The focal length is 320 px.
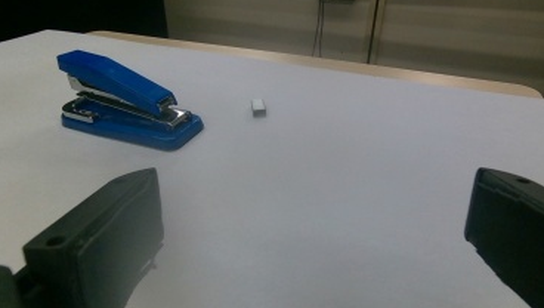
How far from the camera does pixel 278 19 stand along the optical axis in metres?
1.491

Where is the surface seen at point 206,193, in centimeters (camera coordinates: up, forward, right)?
(-2.7, 22.5, -4.6)

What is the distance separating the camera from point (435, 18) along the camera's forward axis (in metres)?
1.292

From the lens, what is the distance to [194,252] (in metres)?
0.184

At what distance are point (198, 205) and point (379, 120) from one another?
0.611ft

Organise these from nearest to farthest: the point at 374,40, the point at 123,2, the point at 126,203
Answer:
the point at 126,203
the point at 123,2
the point at 374,40

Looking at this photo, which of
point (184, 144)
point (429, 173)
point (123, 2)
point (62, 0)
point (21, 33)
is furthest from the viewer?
point (123, 2)

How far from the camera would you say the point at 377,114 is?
0.312 metres

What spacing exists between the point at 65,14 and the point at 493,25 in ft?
4.919

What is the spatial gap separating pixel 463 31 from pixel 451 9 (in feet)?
0.336

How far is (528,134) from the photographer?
0.905ft

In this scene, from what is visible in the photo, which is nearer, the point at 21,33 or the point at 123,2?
the point at 21,33

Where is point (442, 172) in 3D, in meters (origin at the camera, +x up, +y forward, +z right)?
(-0.014, 0.235, 0.128)

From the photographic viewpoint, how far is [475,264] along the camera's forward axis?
0.170m

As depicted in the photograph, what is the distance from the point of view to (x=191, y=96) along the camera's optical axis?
355mm

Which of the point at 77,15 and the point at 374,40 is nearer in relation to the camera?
the point at 77,15

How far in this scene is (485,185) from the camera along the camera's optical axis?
7.8 centimetres

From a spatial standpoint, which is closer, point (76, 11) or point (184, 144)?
point (184, 144)

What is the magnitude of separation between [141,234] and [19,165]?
243 mm

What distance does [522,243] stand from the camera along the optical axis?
0.068 meters

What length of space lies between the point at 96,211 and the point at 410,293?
0.151 meters

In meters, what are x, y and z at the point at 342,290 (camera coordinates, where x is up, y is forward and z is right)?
(-0.070, 0.161, 0.036)

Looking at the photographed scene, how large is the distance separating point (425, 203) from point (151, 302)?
0.174m
